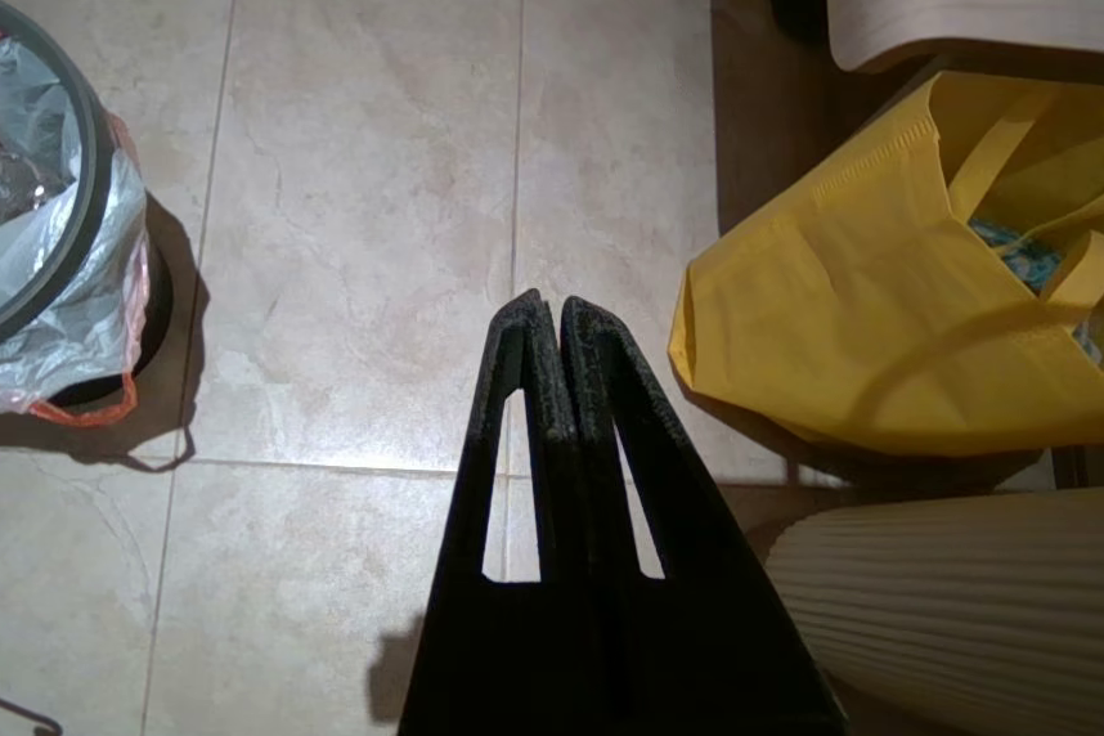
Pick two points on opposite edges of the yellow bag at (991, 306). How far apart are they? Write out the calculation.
Actual size ≈ 25.1 cm
Edges: (991, 76), (991, 450)
Size in pixels = 450 − 76 = 374 px
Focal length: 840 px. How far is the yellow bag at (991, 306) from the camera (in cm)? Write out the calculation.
Depth = focal length × actual size ÷ size in pixels = 840 × 25.1 ÷ 374 = 56.4 cm
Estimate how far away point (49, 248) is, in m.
0.519
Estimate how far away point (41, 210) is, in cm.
52.5
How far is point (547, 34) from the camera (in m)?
0.881
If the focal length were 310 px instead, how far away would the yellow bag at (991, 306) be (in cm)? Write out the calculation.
Depth = focal length × actual size ÷ size in pixels = 310 × 25.1 ÷ 374 = 20.8 cm
